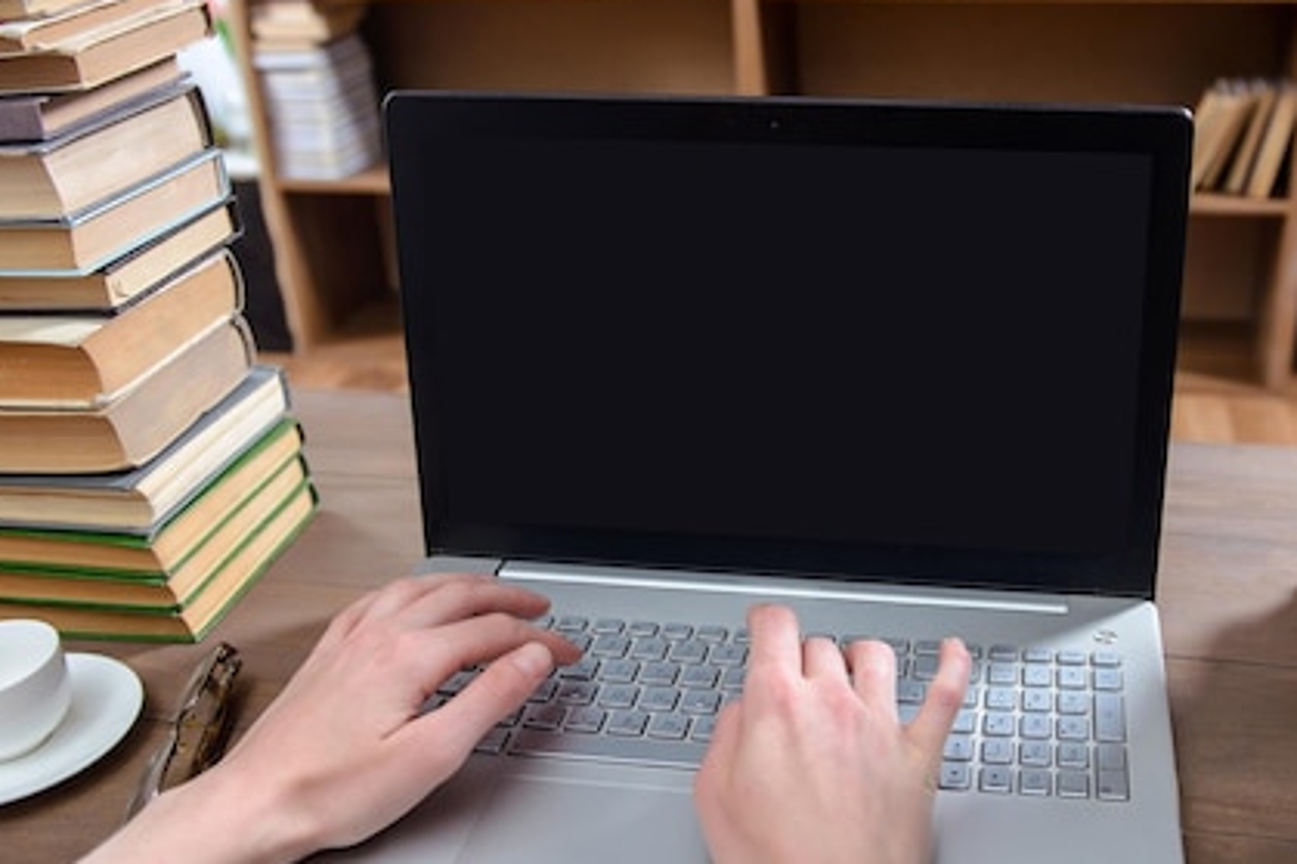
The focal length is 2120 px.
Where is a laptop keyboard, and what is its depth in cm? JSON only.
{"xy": [707, 667], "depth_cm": 102.7}
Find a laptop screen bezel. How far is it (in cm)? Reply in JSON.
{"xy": [744, 128], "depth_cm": 102.7}
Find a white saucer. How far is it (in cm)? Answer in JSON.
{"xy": [13, 775], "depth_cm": 97.7}
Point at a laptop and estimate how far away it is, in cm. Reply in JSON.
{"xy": [809, 475], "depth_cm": 107.3}
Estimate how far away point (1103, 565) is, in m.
1.063
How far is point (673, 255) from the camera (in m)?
1.052
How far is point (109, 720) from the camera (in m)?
1.016
